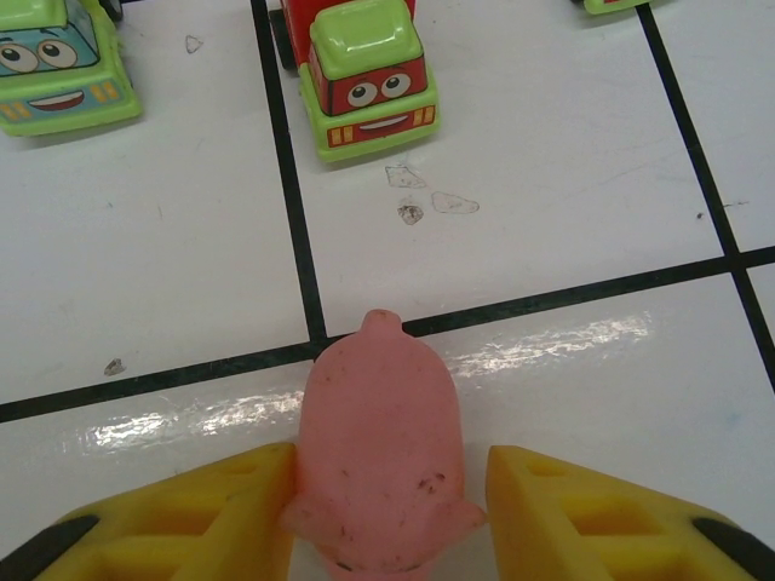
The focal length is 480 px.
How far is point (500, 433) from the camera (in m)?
0.10
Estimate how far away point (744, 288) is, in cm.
11.2
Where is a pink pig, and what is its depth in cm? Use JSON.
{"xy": [380, 505], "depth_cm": 7.9}
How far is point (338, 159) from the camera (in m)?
0.11
